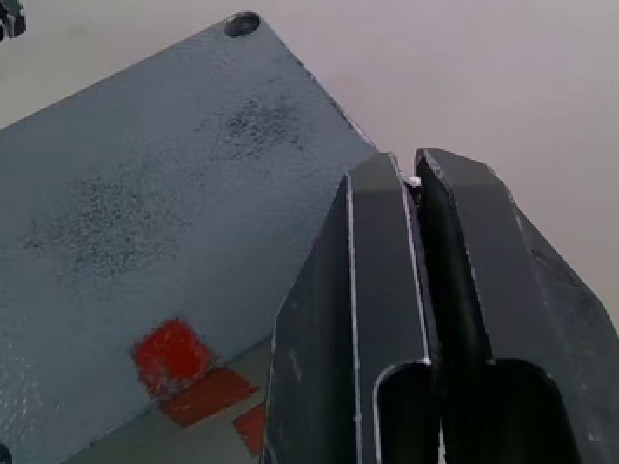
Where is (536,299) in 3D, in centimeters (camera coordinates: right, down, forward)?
(2.2, 0.6, 6.4)

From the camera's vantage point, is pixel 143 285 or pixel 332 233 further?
pixel 143 285

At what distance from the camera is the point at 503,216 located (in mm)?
74

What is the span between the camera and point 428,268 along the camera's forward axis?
7.7cm

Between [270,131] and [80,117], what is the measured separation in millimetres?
38

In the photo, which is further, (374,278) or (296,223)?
(296,223)

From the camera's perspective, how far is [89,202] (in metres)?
0.12

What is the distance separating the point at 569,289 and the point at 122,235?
0.07 m

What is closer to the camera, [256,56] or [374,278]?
[374,278]

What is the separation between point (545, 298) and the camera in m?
0.07

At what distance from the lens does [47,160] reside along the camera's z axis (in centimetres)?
12.5

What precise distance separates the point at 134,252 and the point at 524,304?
66 millimetres

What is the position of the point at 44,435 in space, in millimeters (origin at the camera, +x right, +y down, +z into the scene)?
(-35, 27, 96)

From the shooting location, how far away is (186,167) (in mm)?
118

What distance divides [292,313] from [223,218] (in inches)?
1.70

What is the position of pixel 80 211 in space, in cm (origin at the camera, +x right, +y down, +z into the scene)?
(-3.8, -0.4, 11.7)

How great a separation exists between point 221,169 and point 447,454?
0.06 meters

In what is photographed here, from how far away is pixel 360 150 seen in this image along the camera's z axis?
0.371 feet

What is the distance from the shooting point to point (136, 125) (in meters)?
0.13

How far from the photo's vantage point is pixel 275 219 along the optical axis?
108 mm

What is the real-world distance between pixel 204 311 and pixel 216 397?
12 millimetres
